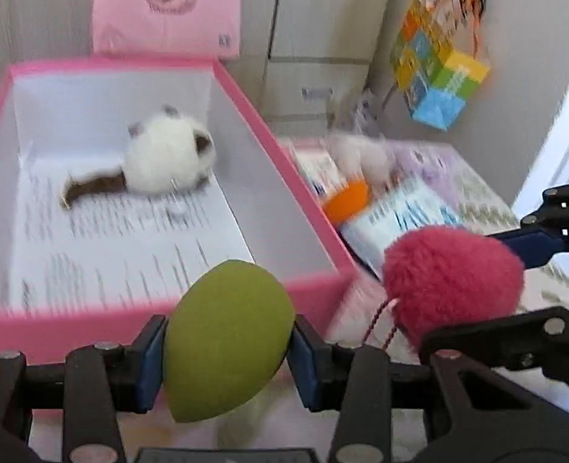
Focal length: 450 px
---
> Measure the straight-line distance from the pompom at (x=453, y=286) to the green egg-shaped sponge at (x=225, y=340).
8.5 cm
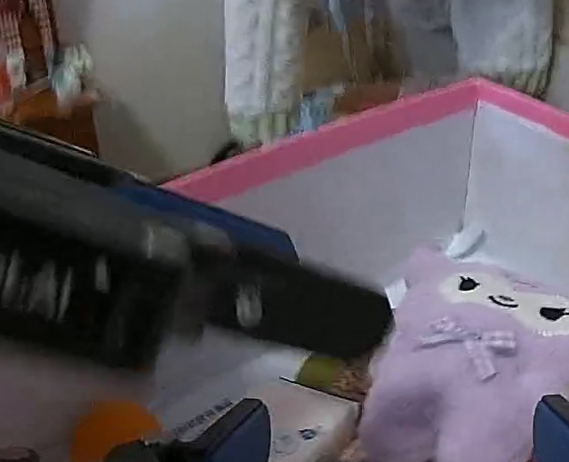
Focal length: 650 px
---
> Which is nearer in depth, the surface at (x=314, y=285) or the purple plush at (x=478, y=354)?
Going with the surface at (x=314, y=285).
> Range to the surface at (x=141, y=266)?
Looks like 8.9 cm.
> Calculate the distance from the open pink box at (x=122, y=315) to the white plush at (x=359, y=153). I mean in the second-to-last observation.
The distance is about 33.7 cm.
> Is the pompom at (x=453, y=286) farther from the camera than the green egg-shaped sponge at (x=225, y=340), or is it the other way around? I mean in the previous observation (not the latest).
The pompom lies farther out.
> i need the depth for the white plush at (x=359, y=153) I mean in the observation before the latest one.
46.4 cm or so.
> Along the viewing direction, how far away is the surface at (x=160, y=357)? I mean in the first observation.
Roughly 12.2 cm.
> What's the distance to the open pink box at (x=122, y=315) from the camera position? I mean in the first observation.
Estimated at 18.5 cm.
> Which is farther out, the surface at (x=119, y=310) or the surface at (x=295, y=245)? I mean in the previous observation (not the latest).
The surface at (x=295, y=245), I'd say.
